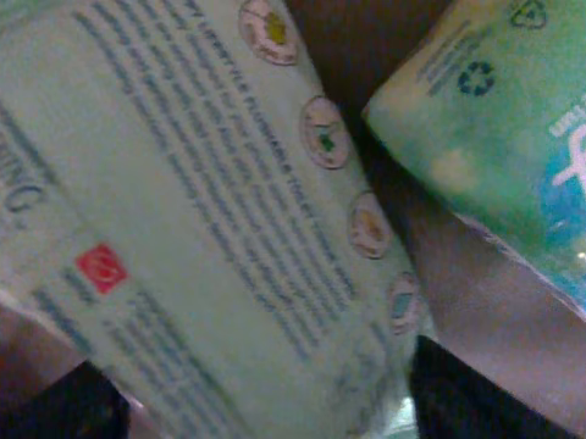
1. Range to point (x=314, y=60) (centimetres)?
Looks like 8.4 cm.
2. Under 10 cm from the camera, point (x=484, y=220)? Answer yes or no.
Yes
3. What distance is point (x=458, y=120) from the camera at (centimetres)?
The camera is 6.2 cm from point (x=458, y=120).
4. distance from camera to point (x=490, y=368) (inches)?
3.9 in or so.
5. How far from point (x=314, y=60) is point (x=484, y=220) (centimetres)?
Around 4.7 cm, point to point.
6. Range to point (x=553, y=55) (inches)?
Close to 2.2 in.
